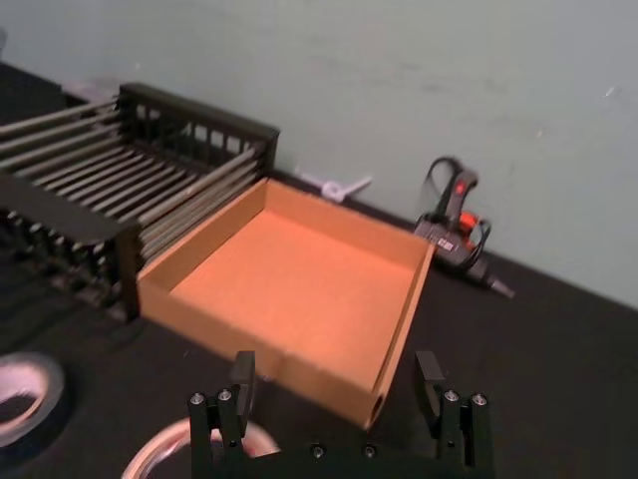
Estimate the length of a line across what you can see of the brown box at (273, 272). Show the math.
Real size ≈ 20.0 cm
Edges: (191, 231), (405, 339)
Apparent size = √((405 − 191)² + (339 − 231)²) = 240 px
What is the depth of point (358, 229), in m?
0.424
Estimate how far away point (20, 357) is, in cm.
23.9
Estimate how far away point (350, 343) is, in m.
0.324
